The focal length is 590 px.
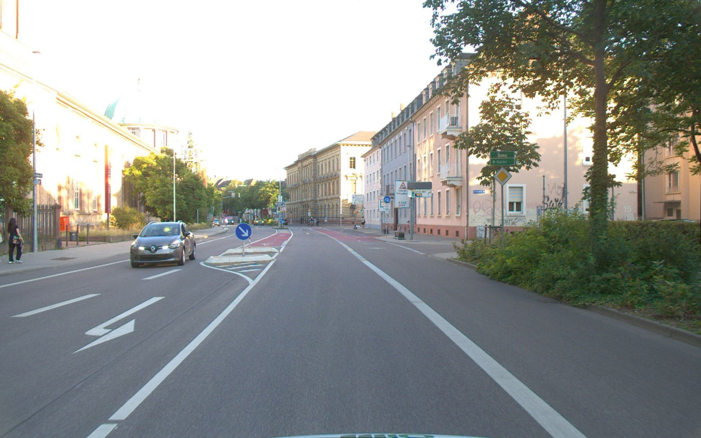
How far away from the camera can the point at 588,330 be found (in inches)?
336

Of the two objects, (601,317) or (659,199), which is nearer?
(601,317)

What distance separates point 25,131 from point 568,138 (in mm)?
33012

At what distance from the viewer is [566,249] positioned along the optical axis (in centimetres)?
1371

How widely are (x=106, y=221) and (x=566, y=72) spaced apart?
38.8 m

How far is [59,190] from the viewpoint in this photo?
1711 inches

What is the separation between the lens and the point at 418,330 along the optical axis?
27.1ft

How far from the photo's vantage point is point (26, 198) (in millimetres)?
25305

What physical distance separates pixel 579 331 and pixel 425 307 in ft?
9.07

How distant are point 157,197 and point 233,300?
170 ft

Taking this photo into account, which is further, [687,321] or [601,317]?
[601,317]

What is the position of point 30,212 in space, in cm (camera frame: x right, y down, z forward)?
(-1423, -14, 2575)

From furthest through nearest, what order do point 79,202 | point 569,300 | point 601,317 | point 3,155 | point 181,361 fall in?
point 79,202
point 3,155
point 569,300
point 601,317
point 181,361

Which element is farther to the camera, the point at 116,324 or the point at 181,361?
the point at 116,324

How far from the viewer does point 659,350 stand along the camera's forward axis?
7.24m

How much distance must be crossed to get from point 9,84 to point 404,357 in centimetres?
3500

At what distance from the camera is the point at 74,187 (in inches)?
1804

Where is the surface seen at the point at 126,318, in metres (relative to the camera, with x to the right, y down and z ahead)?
(-3.59, 1.53, 9.22)

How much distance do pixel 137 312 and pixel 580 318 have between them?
23.8 ft

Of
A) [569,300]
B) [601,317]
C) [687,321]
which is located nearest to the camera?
[687,321]

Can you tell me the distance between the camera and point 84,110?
4683 cm

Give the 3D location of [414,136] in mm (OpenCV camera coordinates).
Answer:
(5907, -7632, 59958)

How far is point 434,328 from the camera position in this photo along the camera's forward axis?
841cm
